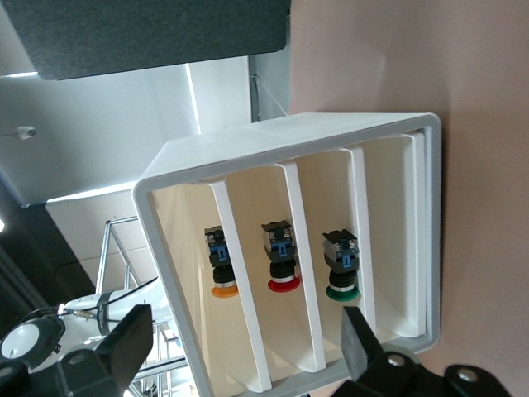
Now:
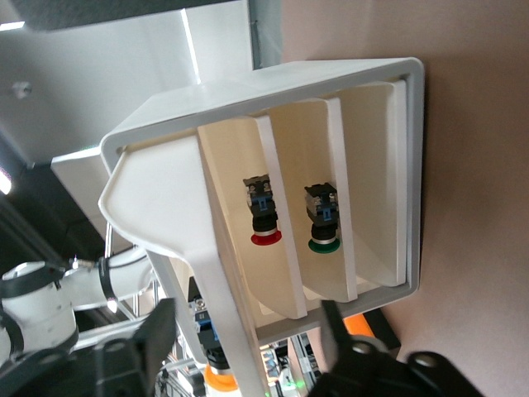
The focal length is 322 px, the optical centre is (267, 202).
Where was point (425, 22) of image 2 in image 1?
[439, 82]
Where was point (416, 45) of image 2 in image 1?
[430, 102]
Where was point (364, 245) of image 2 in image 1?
[379, 293]
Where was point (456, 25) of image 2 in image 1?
[471, 85]
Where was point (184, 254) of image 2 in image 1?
moved
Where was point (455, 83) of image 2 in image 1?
[473, 137]
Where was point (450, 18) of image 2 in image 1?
[464, 79]
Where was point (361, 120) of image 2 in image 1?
[378, 169]
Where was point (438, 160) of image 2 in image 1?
[457, 209]
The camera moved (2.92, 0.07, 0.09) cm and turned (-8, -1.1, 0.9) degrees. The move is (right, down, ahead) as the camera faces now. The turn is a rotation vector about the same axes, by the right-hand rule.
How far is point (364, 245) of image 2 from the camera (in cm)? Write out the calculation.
Match in image 1: (379, 293)
Lens distortion: small
With the camera's turn undone = (379, 293) rotated by (8, 1.1, -0.9) degrees = (384, 245)
Disparity in x = 384 − 364 = 20 px
Pixels from centre = 384 − 267 = 117 px
Depth = (focal length × move right − pixels from centre × move ahead) ÷ disparity = (322 × 2.92 − 117 × 0.09) ÷ 20 = (940.24 − 10.53) ÷ 20 = 929.71 ÷ 20 = 46.5 cm
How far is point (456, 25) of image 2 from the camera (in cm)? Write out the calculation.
Match in image 1: (471, 85)
Lens distortion: small
With the camera's turn undone = (471, 85) rotated by (8, 1.1, -0.9) degrees = (491, 25)
Disparity in x = 491 − 456 = 35 px
Pixels from centre = 491 − 267 = 224 px
Depth = (focal length × move right − pixels from centre × move ahead) ÷ disparity = (322 × 2.92 − 224 × 0.09) ÷ 35 = (940.24 − 20.16) ÷ 35 = 920.08 ÷ 35 = 26.3 cm
